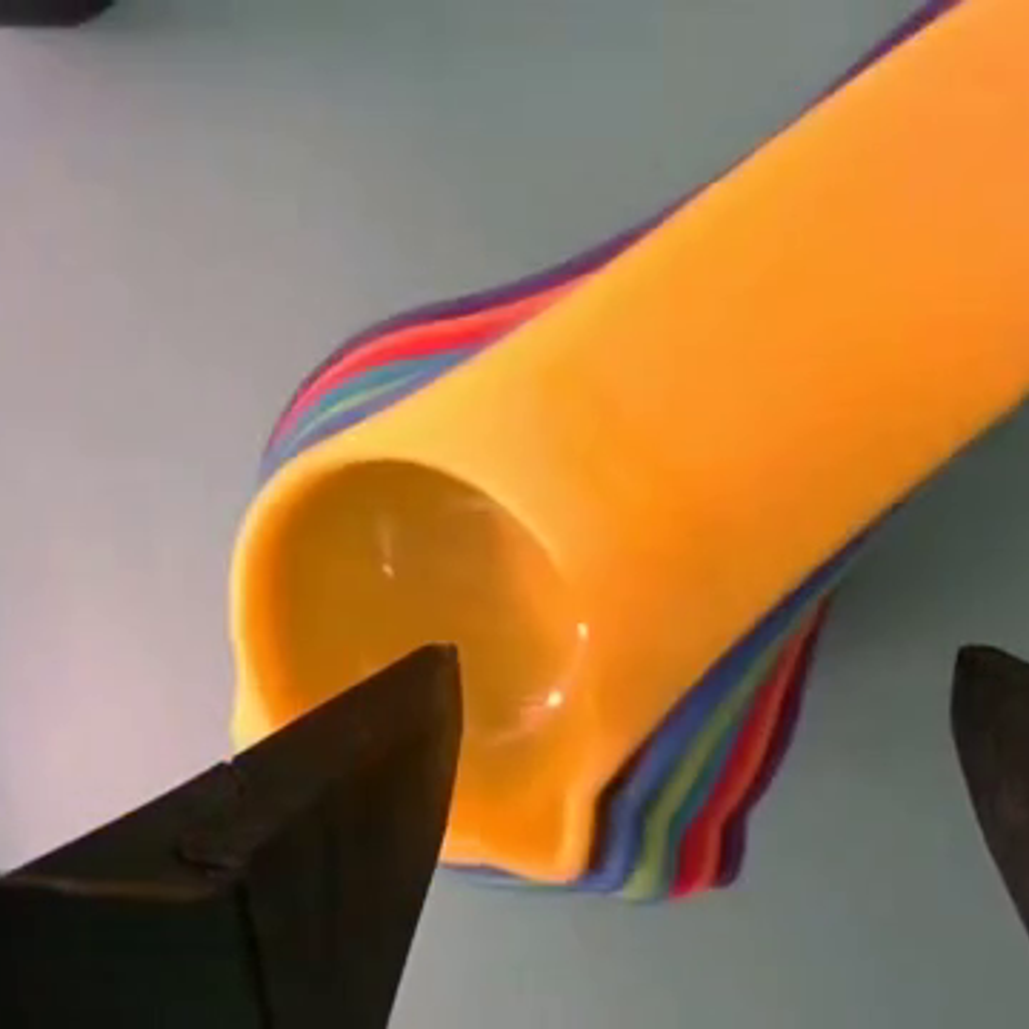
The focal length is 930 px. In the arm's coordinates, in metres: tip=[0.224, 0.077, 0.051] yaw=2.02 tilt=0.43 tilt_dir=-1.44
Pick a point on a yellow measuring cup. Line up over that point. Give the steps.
Yellow measuring cup: at (570, 515)
Where the gripper would land: (711, 685)
Error right in the picture ≈ -0.007 m
Error up in the picture ≈ 0.025 m
Picture right, in the arm's axes = (cos(yaw), sin(yaw)) = (cos(2.02), sin(2.02)) = (-0.434, 0.901)
Picture up, in the arm's axes = (-sin(yaw), cos(yaw)) = (-0.901, -0.434)
Move = error right × picture right + error up × picture up = -0.007 × (-0.434, 0.901) + 0.025 × (-0.901, -0.434) = (-0.019, -0.017) m
Goal = tip + move = (0.224, 0.077) + (-0.019, -0.017) = (0.205, 0.060) m
Length of the move = √((-0.019)² + (-0.017)²) = 0.025 m
Already lined up (within 0.02 m)? 0.025 ≥ 0.02, so no
